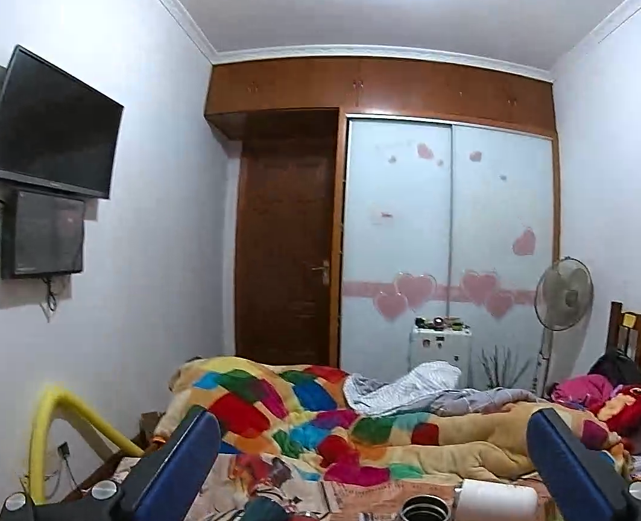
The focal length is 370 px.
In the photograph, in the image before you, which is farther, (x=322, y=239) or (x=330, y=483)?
(x=322, y=239)

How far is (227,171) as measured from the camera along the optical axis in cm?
312.8

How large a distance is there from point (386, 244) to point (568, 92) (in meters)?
1.74

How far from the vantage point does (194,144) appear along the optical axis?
8.005 ft

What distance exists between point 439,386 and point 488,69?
2327mm

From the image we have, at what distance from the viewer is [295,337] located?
3.08 meters

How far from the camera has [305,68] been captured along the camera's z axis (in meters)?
2.44

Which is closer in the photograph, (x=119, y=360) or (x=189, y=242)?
(x=119, y=360)

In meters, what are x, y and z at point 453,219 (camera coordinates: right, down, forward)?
(0.865, -0.283, 2.332)

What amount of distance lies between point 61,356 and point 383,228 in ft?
6.51

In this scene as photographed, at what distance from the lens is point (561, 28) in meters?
1.59

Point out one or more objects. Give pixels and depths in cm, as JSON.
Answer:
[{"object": "white bottle", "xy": [497, 506], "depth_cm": 42.7}]

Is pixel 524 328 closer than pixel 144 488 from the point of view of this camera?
No

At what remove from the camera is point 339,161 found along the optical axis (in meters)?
2.41

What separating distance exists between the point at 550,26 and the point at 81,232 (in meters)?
2.68

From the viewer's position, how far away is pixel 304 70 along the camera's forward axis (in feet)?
8.01

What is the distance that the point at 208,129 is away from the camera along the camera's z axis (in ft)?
8.70

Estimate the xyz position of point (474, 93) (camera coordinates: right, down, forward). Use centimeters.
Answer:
(104.1, -122.4, 228.8)
